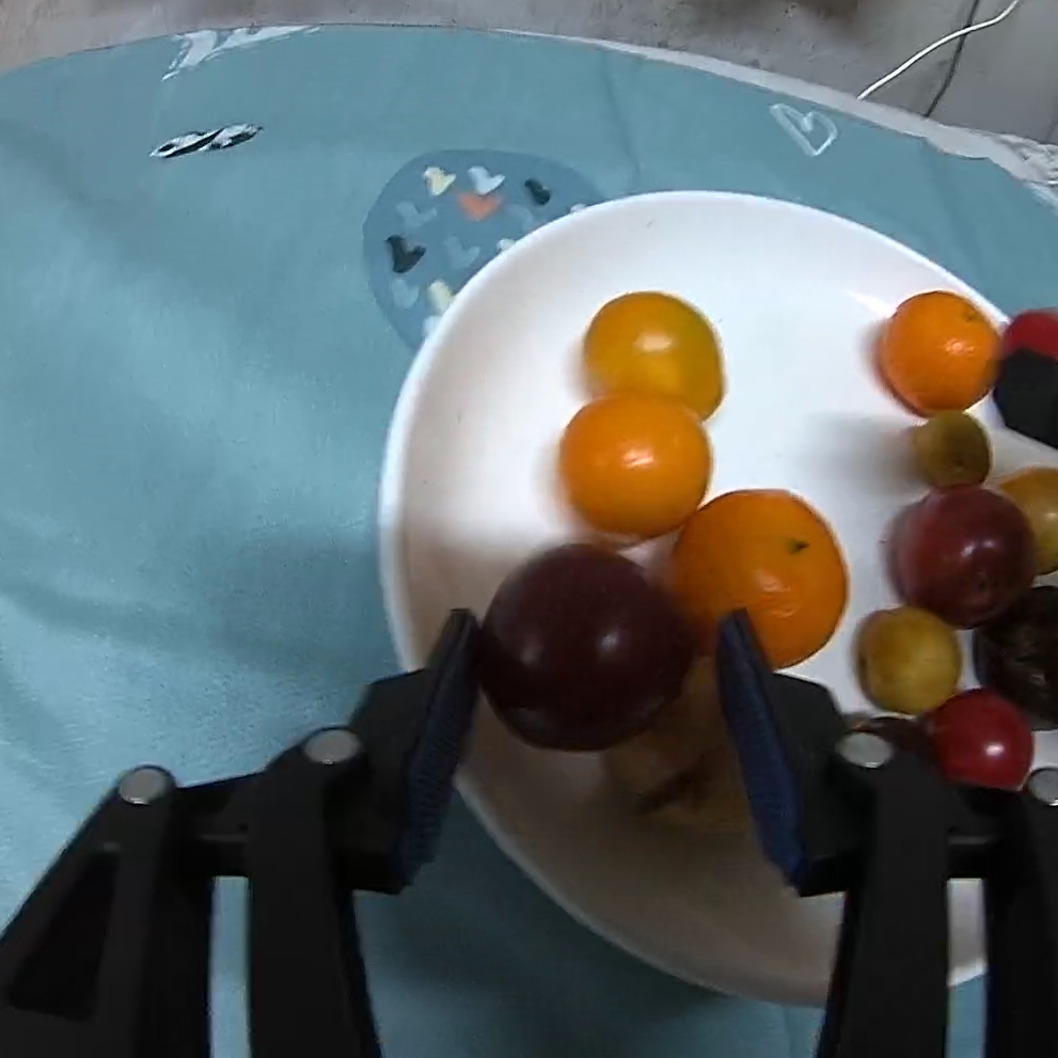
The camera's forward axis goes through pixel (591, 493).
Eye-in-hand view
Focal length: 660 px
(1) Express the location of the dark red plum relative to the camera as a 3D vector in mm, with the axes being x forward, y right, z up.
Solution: (100, -1, -29)
